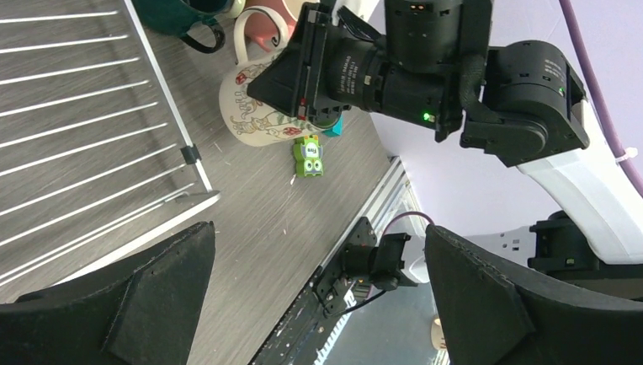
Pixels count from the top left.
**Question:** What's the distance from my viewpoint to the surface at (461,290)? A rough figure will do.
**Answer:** 107 millimetres.

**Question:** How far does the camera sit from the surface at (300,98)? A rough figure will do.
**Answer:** 329 millimetres.

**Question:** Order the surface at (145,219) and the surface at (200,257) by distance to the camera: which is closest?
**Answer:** The surface at (200,257).

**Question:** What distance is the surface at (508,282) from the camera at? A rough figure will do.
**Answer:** 82 millimetres.

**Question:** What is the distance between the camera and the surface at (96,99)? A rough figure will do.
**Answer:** 385 millimetres.

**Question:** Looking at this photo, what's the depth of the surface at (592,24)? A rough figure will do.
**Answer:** 549 millimetres.

